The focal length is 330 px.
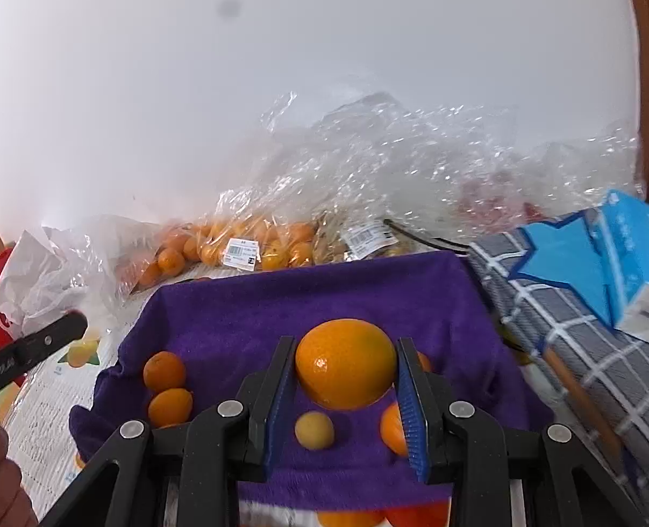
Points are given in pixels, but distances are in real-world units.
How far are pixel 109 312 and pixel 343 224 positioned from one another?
0.348 meters

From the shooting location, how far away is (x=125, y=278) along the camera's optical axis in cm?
37.7

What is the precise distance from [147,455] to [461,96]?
18.09 inches

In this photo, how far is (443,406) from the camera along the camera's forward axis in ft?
0.256

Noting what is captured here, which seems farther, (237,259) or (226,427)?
(237,259)

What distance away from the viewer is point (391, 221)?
366 mm

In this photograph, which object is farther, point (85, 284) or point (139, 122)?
point (139, 122)

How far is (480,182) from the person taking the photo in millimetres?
370

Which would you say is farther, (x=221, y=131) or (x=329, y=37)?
(x=221, y=131)

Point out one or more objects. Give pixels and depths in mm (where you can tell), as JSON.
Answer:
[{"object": "large orange", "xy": [347, 363], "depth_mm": 100}, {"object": "small yellowish fruit", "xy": [314, 429], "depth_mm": 196}, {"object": "blue tissue pack", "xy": [647, 268]}]

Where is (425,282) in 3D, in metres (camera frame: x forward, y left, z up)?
(0.304, -0.095, -0.018)

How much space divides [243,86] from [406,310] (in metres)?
0.351

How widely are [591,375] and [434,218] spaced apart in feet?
0.797

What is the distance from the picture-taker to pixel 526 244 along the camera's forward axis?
0.870 ft

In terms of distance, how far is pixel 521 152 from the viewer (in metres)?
0.368

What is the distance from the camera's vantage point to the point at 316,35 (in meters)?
0.347

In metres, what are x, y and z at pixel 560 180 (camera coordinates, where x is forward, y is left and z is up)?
(0.354, -0.315, 0.113)

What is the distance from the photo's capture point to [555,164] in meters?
0.362
